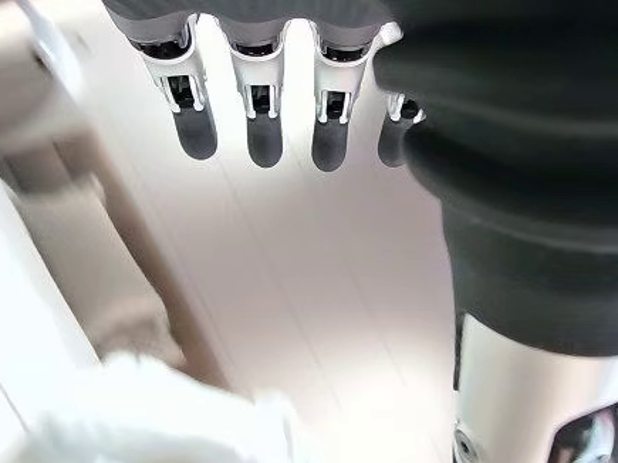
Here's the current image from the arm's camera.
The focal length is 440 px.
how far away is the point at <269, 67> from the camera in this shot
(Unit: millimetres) approximately 155 millimetres
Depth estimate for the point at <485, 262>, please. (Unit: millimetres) approximately 78 millimetres
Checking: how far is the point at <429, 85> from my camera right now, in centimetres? approximately 6.2 centimetres
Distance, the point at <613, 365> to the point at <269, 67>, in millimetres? approximately 129 millimetres
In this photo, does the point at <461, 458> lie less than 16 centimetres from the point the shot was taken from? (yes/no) yes
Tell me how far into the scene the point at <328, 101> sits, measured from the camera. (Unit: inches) approximately 6.8 inches
